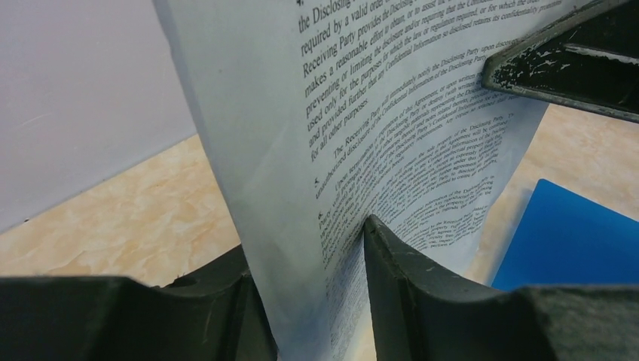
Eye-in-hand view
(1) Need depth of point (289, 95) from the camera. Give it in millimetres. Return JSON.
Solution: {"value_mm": 73}
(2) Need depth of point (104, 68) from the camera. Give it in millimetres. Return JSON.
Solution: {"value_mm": 297}
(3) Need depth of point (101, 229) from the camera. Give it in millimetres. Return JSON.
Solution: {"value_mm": 289}
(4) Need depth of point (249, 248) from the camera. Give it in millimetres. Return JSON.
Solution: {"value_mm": 78}
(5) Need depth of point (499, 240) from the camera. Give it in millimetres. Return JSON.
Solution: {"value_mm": 309}
